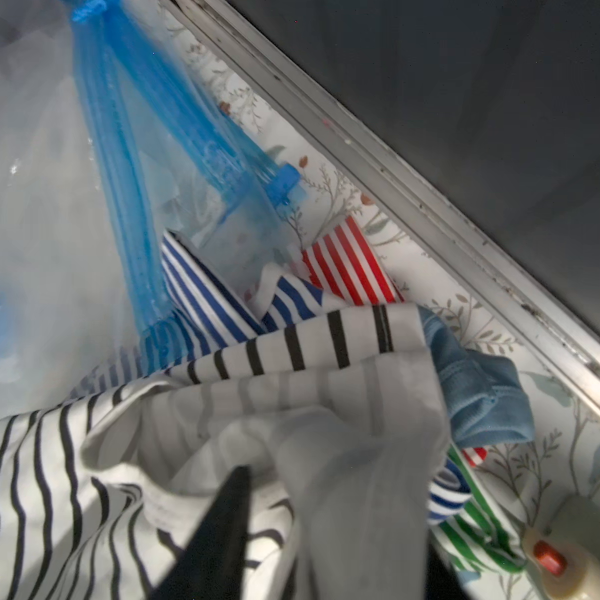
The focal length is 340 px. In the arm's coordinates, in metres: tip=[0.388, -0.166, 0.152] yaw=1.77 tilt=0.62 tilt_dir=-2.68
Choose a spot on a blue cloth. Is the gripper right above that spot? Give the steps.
Blue cloth: pixel (485, 398)
Spot straight below the gripper: (351, 402)
Offset right in the image ≈ 0.067 m
Offset up in the image ≈ 0.015 m
Image right, in the arm's axes = (cos(yaw), sin(yaw)) = (cos(1.77), sin(1.77)) = (-0.198, 0.980)
Image up, in the arm's axes = (-sin(yaw), cos(yaw)) = (-0.980, -0.198)
Move = offset right × image right + offset up × image up = 0.067 × (-0.198, 0.980) + 0.015 × (-0.980, -0.198) = (-0.028, 0.063) m
New position = tip + move = (0.388, -0.166) + (-0.028, 0.063) = (0.360, -0.103) m
Distance to move = √((-0.028)² + 0.063²) = 0.069 m
Lined up (within 0.02 m)? 0.069 ≥ 0.02, so no
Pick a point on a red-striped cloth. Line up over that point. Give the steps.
Red-striped cloth: pixel (342, 263)
Spot straight below the gripper: (351, 402)
Offset right in the image ≈ -0.003 m
Offset up in the image ≈ 0.085 m
Image right, in the arm's axes = (cos(yaw), sin(yaw)) = (cos(1.77), sin(1.77)) = (-0.198, 0.980)
Image up, in the arm's axes = (-sin(yaw), cos(yaw)) = (-0.980, -0.198)
Move = offset right × image right + offset up × image up = -0.003 × (-0.198, 0.980) + 0.085 × (-0.980, -0.198) = (-0.083, -0.020) m
New position = tip + move = (0.388, -0.166) + (-0.083, -0.020) = (0.305, -0.186) m
Distance to move = √((-0.083)² + (-0.020)²) = 0.085 m
Already lined up (within 0.02 m)? 0.085 ≥ 0.02, so no
